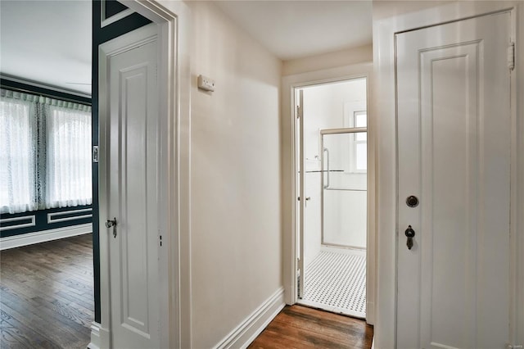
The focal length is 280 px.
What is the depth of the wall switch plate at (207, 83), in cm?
167.1
